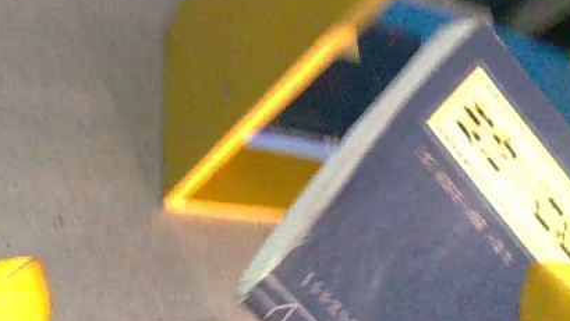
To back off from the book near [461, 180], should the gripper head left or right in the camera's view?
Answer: left
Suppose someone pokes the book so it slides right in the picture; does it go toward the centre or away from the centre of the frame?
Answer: away from the centre
